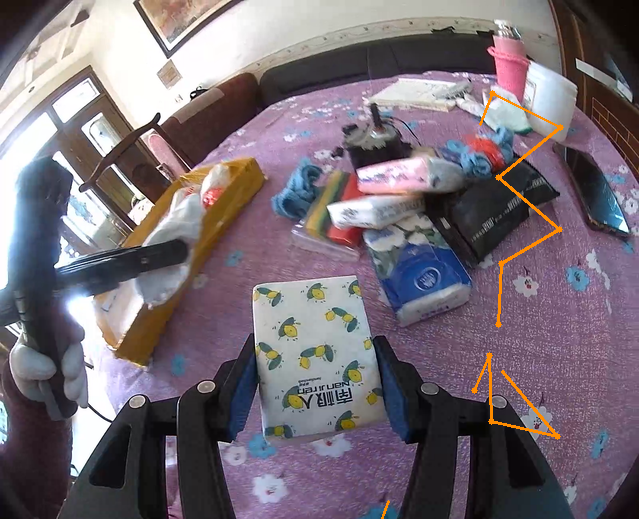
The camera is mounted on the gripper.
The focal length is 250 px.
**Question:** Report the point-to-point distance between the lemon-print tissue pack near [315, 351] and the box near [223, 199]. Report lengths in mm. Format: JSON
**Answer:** {"estimate_mm": 253}

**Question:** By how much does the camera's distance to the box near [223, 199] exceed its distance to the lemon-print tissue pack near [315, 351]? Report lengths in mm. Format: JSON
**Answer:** {"estimate_mm": 186}

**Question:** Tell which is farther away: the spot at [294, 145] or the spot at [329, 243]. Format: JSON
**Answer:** {"estimate": "spot at [294, 145]"}

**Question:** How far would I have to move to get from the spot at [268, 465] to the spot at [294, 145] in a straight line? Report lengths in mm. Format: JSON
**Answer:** {"estimate_mm": 427}

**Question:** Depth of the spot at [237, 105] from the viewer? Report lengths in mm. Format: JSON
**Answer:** {"estimate_mm": 1378}

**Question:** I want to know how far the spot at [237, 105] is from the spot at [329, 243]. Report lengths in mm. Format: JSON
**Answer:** {"estimate_mm": 1756}

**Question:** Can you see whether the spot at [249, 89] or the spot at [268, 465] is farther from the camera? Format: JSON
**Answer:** {"estimate": "spot at [249, 89]"}

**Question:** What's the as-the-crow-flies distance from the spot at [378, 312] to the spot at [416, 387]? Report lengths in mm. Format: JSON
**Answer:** {"estimate_mm": 93}

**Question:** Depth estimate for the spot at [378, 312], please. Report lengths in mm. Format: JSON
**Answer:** {"estimate_mm": 167}

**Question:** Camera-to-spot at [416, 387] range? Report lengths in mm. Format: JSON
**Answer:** {"estimate_mm": 75}

